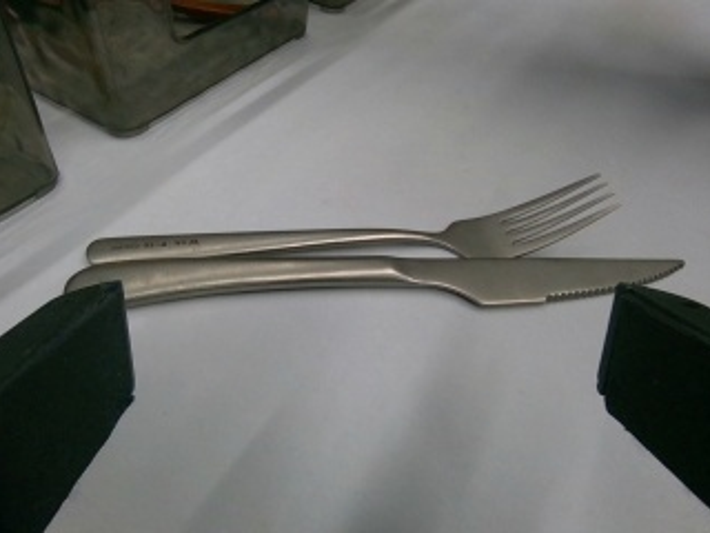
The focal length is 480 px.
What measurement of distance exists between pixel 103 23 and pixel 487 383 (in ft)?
0.608

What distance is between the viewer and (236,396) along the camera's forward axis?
138 millimetres

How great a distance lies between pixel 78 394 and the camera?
68 millimetres

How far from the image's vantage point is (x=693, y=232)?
0.734 feet

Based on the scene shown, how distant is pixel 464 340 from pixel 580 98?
204 mm

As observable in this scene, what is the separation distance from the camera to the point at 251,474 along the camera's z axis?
0.125 metres

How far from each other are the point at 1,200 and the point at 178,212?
0.201 feet

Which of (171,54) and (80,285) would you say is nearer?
(80,285)

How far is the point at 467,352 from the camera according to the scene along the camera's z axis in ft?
0.529

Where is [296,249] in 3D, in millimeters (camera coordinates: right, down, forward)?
(-22, -6, 178)

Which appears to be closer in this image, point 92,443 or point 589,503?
point 92,443

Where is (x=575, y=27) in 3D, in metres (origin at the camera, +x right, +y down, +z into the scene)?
(0.163, -0.177, 0.368)

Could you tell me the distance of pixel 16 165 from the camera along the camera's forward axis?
6.37 inches

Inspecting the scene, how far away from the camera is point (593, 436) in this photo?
0.486 ft

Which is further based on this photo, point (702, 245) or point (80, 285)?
point (702, 245)

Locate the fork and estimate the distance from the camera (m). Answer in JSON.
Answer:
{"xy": [351, 236], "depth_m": 0.184}

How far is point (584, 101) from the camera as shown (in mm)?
293

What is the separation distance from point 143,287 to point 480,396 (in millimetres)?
113
